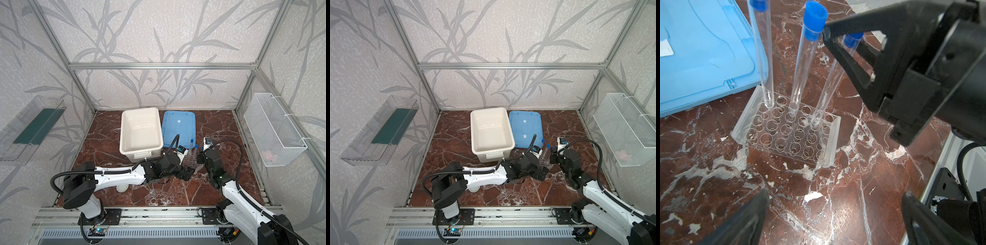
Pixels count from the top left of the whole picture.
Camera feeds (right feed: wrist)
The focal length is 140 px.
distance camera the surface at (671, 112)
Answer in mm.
185
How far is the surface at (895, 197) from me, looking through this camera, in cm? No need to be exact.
24
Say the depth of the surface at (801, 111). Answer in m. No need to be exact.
0.25
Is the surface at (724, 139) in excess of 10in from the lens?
no
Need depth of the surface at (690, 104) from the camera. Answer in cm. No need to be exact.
19
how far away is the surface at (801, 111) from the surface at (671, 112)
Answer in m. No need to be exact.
0.16
